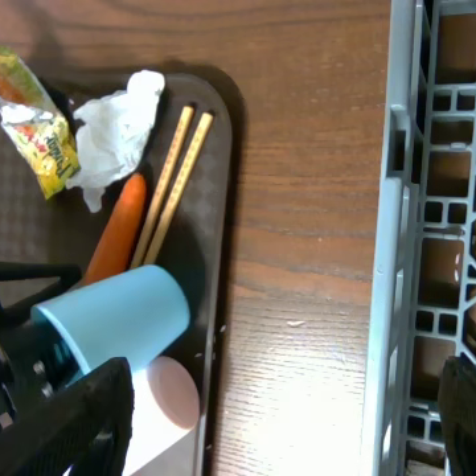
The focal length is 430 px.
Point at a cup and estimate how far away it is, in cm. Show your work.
Position in the image: (120, 317)
Edge pixels: (99, 282), (129, 366)
Apparent size = sqrt((129 - 99)^2 + (366 - 282)^2) = 89 px
True size: about 5.7 cm
Distance from the camera = focal length * true size / apparent size = 430 * 5.7 / 89 = 27.5 cm
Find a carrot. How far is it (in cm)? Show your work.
Position in the image: (111, 257)
Edge pixels: (106, 226), (135, 238)
Apparent size = sqrt((135 - 106)^2 + (238 - 226)^2) = 31 px
True size: about 2.4 cm
Distance from the camera = focal length * true size / apparent size = 430 * 2.4 / 31 = 33.3 cm
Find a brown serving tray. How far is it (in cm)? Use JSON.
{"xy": [35, 230], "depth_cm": 38.6}
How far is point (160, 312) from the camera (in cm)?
29.1
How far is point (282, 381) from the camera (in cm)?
31.3
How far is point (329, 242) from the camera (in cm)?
29.8
